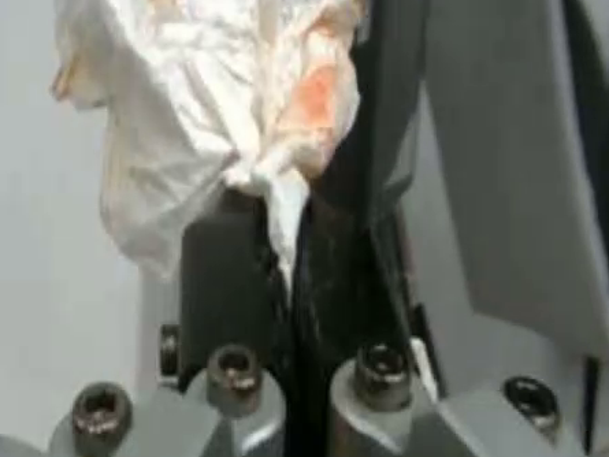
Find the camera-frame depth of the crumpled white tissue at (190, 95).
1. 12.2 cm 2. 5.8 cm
1
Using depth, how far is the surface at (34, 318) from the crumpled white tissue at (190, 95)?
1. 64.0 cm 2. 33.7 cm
1
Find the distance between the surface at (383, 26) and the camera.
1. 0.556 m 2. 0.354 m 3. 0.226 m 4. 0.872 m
1
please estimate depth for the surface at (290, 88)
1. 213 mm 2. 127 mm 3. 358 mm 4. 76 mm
2
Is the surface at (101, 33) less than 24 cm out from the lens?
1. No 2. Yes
2
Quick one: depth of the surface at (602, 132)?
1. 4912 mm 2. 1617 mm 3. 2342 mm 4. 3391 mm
2
